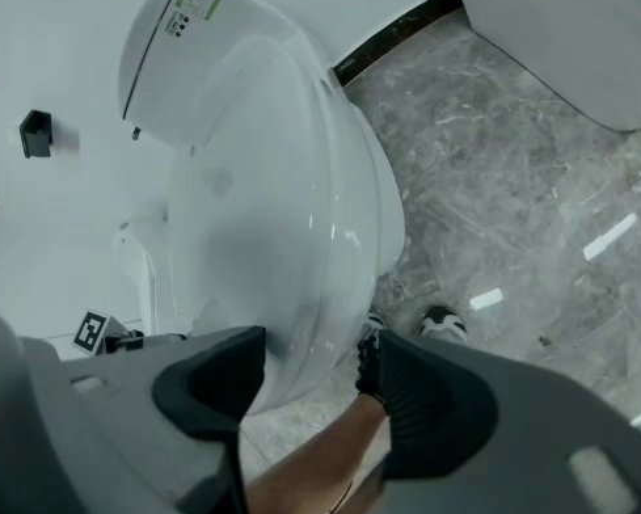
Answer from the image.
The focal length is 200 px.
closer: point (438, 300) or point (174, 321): point (438, 300)
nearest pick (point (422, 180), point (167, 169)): point (422, 180)
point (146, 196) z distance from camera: 86 cm
